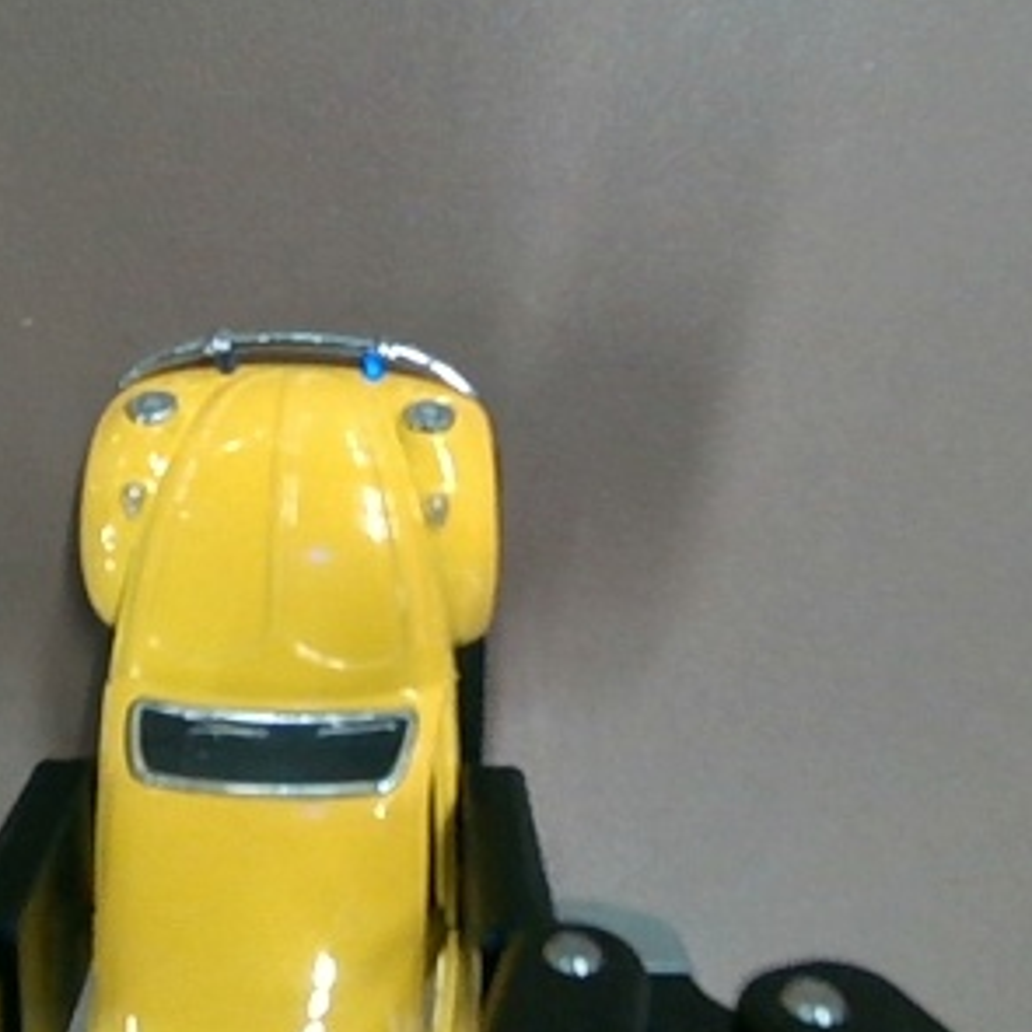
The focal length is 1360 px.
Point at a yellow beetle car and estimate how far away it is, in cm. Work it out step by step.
Location: (292, 484)
Edges: (99, 757), (460, 757)
Apparent size = 460 - 99 = 361 px
Actual size ≈ 3.6 cm
Distance = focal length × actual size / apparent size = 1360 × 3.6 / 361 = 13.6 cm
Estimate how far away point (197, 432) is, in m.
0.141
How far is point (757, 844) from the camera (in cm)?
16.8
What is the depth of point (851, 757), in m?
0.168
